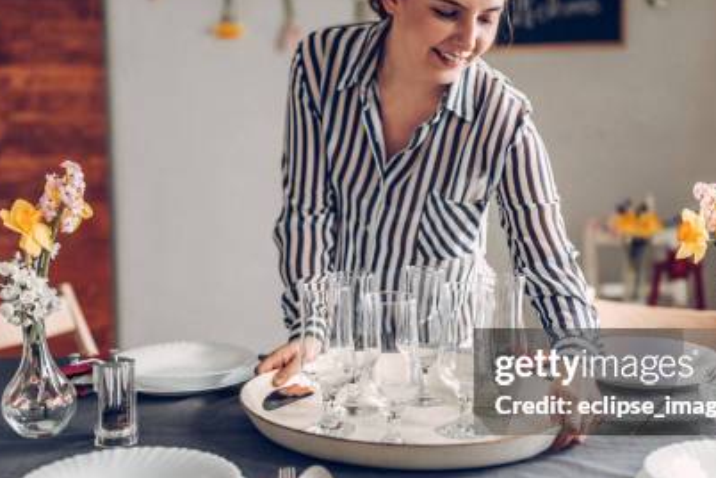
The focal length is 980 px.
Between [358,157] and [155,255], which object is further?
[155,255]

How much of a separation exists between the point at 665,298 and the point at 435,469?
2.46 meters

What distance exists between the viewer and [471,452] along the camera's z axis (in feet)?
3.73

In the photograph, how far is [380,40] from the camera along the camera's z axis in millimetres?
1744

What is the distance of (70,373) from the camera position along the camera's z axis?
1.53 m

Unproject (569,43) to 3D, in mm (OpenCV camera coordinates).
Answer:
(779, -720, 3610)

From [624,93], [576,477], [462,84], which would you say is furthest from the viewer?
[624,93]

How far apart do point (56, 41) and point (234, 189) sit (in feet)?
2.75

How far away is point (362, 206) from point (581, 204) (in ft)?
6.79

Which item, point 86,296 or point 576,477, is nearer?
point 576,477

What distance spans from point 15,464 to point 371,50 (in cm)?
92

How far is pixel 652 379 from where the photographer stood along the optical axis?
1476 millimetres

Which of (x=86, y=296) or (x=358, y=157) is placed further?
(x=86, y=296)

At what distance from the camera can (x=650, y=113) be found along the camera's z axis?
3.64m

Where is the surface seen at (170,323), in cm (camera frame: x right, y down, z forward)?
(-72, 32, 373)

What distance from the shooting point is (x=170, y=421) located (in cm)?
137

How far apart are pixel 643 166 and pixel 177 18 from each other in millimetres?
1816

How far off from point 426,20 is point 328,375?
61 cm

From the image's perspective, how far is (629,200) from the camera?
3613mm

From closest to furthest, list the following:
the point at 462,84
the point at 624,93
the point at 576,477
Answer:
1. the point at 576,477
2. the point at 462,84
3. the point at 624,93

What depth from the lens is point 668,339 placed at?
1.70 metres

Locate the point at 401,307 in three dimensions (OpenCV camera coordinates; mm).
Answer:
(52, 81, 1151)

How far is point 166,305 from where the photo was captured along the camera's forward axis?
3724 mm
